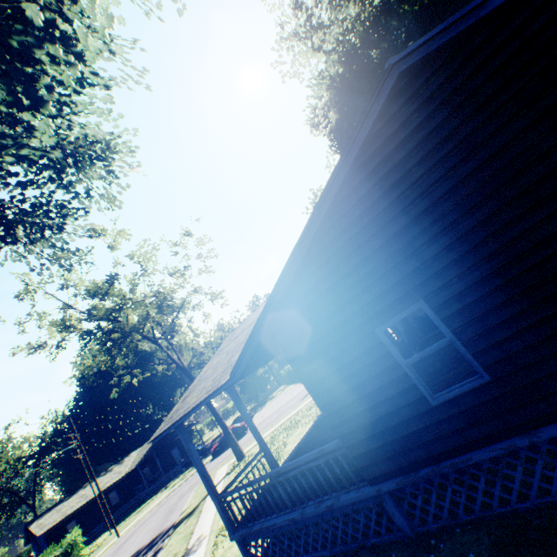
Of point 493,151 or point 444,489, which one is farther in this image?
point 444,489

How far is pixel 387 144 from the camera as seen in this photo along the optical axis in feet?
16.1

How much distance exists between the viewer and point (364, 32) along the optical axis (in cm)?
1688

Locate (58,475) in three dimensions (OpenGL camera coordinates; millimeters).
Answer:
(-55037, -49370, -69750)

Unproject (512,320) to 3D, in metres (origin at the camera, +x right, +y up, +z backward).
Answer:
(3.57, -0.64, -4.25)

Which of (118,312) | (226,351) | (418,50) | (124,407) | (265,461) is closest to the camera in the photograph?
(418,50)

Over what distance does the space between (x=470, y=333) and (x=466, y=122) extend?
3329mm

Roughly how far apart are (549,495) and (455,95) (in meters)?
6.42

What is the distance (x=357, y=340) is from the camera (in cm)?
550

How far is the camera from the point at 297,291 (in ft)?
19.9

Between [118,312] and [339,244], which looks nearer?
[339,244]

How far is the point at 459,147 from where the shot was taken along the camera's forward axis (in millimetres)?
4387

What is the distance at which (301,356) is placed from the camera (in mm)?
6172

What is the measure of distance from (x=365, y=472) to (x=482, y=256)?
15.5ft

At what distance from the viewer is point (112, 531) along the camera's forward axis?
1266 inches

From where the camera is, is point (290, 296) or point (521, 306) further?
point (290, 296)

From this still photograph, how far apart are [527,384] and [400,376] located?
70.5 inches

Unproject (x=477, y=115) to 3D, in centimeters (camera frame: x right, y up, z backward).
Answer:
(302, 248, -423)

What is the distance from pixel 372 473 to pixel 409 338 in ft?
29.5

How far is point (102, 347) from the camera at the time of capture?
22203 mm

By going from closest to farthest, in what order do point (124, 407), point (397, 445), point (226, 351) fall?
point (397, 445), point (226, 351), point (124, 407)

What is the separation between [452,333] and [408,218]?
2076mm

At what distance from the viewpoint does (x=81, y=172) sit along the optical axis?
64.3ft
